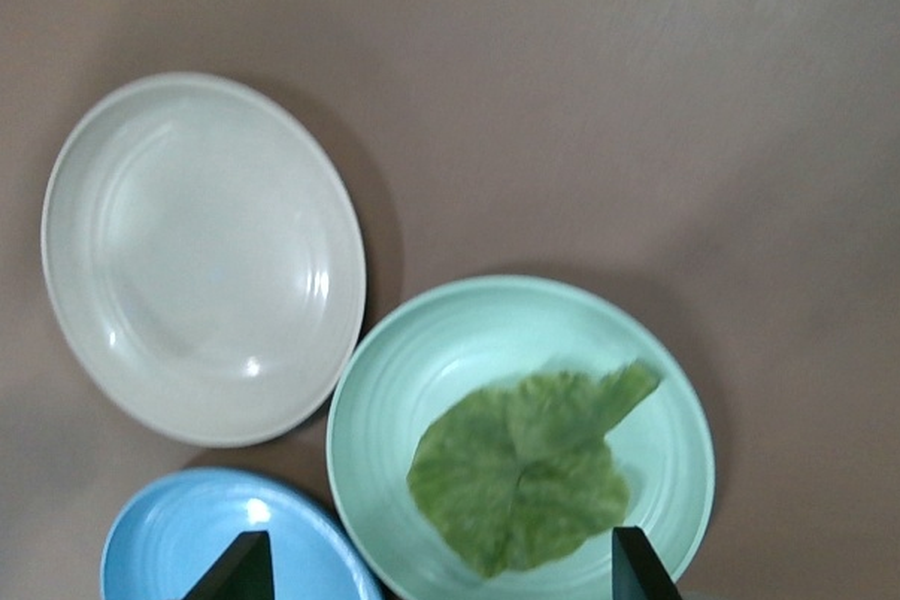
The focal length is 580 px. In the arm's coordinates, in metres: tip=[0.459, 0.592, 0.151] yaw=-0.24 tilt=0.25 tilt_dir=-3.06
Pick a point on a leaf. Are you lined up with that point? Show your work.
Leaf: pixel (521, 466)
Spot straight below the gripper: (517, 399)
Error right in the picture ≈ 0.002 m
Error up in the picture ≈ -0.033 m
Picture right, in the arm's axes = (cos(yaw), sin(yaw)) = (cos(-0.24), sin(-0.24)) = (0.971, -0.238)
Picture up, in the arm's axes = (-sin(yaw), cos(yaw)) = (0.238, 0.971)
Move = error right × picture right + error up × picture up = 0.002 × (0.971, -0.238) + (-0.033) × (0.238, 0.971) = (-0.006, -0.033) m
New position = tip + move = (0.459, 0.592) + (-0.006, -0.033) = (0.453, 0.559) m
Distance to move = √((-0.006)² + (-0.033)²) = 0.034 m
Lined up (within 0.02 m)? 0.034 ≥ 0.02, so no
